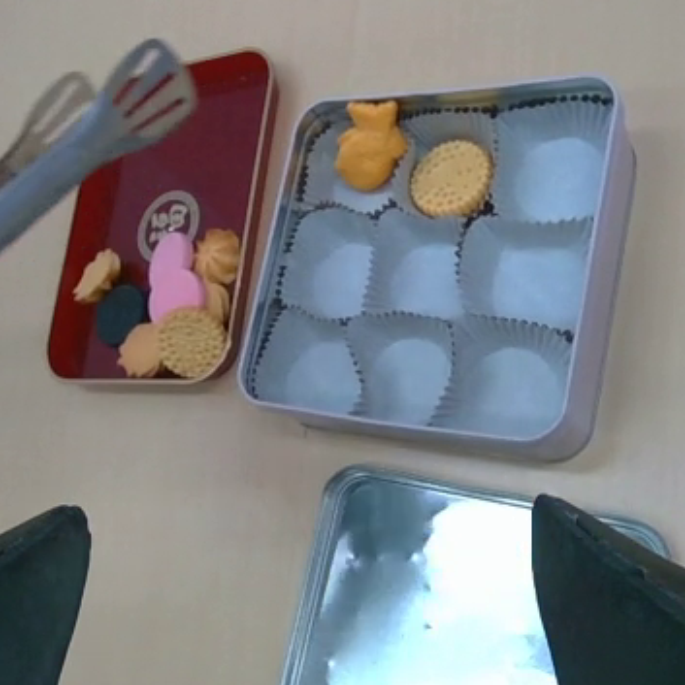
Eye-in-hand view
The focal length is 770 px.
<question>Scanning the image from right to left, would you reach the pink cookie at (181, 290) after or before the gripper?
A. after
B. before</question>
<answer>A. after</answer>
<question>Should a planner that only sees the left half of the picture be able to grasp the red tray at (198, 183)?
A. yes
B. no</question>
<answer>A. yes</answer>
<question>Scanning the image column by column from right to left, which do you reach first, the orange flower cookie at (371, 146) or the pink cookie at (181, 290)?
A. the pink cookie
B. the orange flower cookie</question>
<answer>B. the orange flower cookie</answer>
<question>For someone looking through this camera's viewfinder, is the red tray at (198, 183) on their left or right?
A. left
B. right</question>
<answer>A. left</answer>
